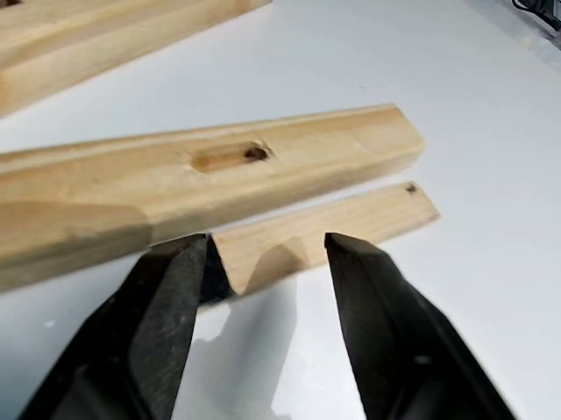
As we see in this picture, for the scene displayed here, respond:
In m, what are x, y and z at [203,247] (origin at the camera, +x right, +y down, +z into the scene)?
(-0.026, 0.008, 0.100)

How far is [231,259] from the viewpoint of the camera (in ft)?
0.34

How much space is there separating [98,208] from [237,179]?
4.9 cm

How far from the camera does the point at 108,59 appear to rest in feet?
0.42

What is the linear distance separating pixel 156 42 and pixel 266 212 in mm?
112

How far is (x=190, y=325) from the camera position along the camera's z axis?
0.277ft

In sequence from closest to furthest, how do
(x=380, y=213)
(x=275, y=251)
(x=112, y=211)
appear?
(x=112, y=211)
(x=275, y=251)
(x=380, y=213)

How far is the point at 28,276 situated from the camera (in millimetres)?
89

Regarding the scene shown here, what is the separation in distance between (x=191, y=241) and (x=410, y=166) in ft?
0.46

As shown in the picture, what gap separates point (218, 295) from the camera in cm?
9.9

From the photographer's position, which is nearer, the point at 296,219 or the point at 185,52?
the point at 296,219

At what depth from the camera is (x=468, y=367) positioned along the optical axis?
2.13 inches

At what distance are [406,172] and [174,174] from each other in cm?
13.5

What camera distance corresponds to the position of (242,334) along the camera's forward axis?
0.323 ft

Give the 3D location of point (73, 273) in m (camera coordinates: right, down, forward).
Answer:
(-0.073, 0.018, 0.097)

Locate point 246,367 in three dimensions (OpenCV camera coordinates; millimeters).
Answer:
(-10, 50, 94)

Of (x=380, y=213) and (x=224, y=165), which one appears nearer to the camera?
(x=224, y=165)

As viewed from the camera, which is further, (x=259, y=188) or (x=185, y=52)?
(x=185, y=52)

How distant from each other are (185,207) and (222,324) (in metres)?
0.04

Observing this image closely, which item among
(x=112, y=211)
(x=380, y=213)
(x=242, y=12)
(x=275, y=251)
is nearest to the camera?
(x=112, y=211)

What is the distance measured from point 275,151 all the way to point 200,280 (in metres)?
0.06

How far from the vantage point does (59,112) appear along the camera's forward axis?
4.45 inches

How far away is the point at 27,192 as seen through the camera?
8.5 cm
